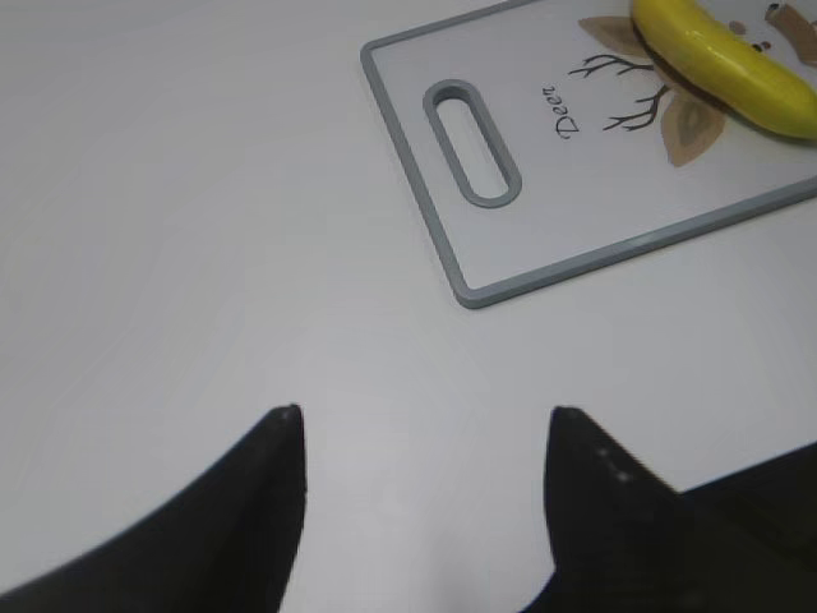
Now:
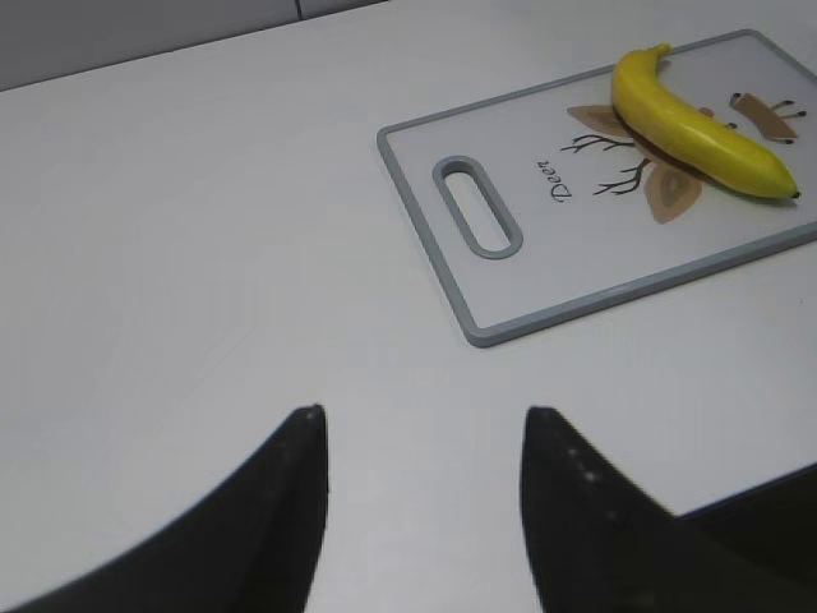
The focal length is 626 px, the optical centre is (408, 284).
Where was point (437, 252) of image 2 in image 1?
[426, 198]
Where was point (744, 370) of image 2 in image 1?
[754, 340]
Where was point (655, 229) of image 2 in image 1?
[669, 173]
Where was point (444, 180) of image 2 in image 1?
[436, 109]
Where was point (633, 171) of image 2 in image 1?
[649, 102]
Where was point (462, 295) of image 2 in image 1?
[453, 250]
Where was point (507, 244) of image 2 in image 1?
[504, 190]
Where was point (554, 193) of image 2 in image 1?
[559, 127]
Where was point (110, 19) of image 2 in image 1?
out of view
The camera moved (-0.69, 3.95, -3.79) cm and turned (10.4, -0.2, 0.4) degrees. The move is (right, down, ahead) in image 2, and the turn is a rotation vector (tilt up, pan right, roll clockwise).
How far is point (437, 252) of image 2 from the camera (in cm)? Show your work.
Match in image 1: (426, 198)
Lens distortion: small
With the camera's turn undone = (426, 198) rotated by (-10.4, 0.2, -0.4) degrees = (428, 312)
Disparity in y = 312 - 252 = 60 px
Pixels from centre = 312 - 284 = 28 px
Depth = (focal length * move down - pixels from centre * move ahead) / disparity = (626 * 3.95 - 28 * (-3.79)) / 60 = (2472.7 - (-106.12)) / 60 = 2578.82 / 60 = 43.0 cm
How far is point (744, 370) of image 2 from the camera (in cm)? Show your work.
Match in image 1: (754, 340)
Lens distortion: small
With the camera's turn undone = (754, 340) rotated by (-10.4, 0.2, -0.4) degrees = (769, 455)
Disparity in y = 455 - 370 = 85 px
Pixels from centre = 455 - 284 = 171 px
Depth = (focal length * move down - pixels from centre * move ahead) / disparity = (626 * 3.95 - 171 * (-3.79)) / 85 = (2472.7 - (-648.09)) / 85 = 3120.79 / 85 = 36.7 cm
